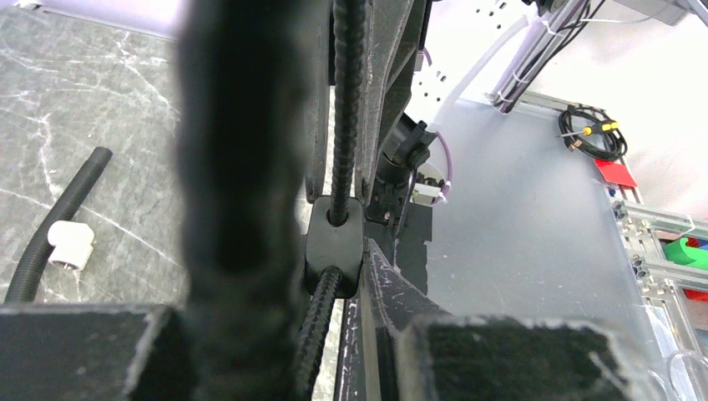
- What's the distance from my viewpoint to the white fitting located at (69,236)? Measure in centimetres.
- 44.7 centimetres
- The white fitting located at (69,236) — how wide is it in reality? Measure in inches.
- 2.0 inches
